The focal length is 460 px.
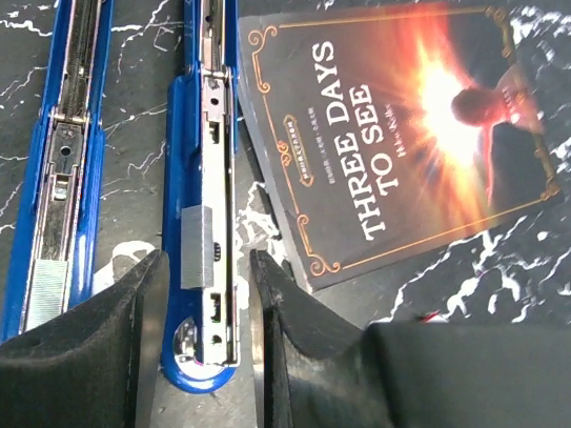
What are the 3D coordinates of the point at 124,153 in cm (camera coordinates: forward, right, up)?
(21.3, -7.8, 3.0)

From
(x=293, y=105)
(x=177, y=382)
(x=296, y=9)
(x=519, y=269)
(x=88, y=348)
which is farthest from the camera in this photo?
(x=519, y=269)

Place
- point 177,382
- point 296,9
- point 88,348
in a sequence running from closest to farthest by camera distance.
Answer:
point 88,348 → point 177,382 → point 296,9

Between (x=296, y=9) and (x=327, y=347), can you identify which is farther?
(x=296, y=9)

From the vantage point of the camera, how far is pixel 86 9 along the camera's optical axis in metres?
0.195

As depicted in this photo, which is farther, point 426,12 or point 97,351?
point 426,12

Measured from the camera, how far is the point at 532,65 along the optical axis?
360 millimetres

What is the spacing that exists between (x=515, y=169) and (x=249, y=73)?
0.189 metres

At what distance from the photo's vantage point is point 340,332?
0.264ft

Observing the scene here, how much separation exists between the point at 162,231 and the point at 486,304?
0.200 meters

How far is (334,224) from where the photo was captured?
245 mm

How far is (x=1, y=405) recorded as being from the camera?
0.154 ft

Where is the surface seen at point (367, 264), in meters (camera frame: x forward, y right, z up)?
(0.249, 0.042, -0.027)

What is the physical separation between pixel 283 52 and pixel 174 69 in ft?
0.193

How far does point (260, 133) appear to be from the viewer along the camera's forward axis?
0.770 ft

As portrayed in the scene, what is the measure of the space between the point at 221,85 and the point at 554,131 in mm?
264

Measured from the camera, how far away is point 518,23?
365 millimetres

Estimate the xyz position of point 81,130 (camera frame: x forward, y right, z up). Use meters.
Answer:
(0.182, -0.086, 0.035)

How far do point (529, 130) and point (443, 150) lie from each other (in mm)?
79

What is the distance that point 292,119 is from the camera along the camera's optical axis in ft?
0.800

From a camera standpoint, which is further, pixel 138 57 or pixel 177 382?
pixel 138 57

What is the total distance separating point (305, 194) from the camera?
0.789 ft

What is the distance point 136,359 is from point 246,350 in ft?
0.401
